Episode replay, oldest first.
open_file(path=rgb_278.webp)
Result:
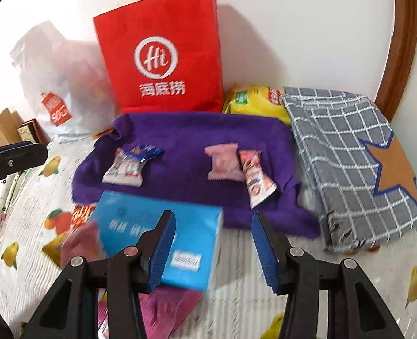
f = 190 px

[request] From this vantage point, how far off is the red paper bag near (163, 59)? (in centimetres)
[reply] about 28.6 centimeters
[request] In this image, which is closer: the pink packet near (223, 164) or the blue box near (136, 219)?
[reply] the blue box
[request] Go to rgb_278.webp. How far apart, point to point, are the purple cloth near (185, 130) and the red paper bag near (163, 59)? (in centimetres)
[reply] about 14.6 centimeters
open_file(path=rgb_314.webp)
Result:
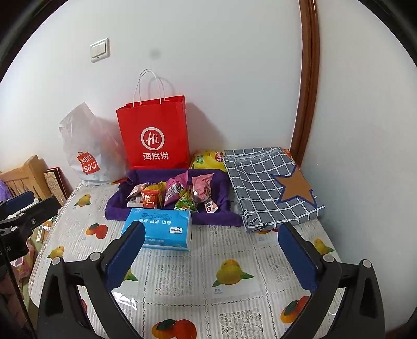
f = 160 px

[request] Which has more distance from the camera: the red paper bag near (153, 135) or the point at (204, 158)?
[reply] the point at (204, 158)
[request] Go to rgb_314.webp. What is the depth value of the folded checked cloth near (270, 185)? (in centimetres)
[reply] about 49.6 centimeters
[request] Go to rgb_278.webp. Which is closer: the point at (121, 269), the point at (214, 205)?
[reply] the point at (121, 269)
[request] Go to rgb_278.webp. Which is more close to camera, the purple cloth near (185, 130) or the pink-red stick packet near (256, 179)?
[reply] the pink-red stick packet
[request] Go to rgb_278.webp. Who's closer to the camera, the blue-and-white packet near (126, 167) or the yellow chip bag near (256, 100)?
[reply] the blue-and-white packet
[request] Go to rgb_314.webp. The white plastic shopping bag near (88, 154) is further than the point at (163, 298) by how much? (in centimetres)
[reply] about 20.3 centimeters
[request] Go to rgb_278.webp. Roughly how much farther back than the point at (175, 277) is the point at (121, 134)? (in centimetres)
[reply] about 19.9 centimeters
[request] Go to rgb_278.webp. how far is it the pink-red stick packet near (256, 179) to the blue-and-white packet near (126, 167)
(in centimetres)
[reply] about 20.0 centimeters
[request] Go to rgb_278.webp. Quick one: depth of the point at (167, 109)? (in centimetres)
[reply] about 36.8 centimeters
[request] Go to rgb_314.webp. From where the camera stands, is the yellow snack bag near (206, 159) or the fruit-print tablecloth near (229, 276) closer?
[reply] the fruit-print tablecloth
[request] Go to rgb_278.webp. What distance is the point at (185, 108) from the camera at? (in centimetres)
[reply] about 35.8 centimeters
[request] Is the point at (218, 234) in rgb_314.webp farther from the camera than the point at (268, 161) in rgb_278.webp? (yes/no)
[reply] yes
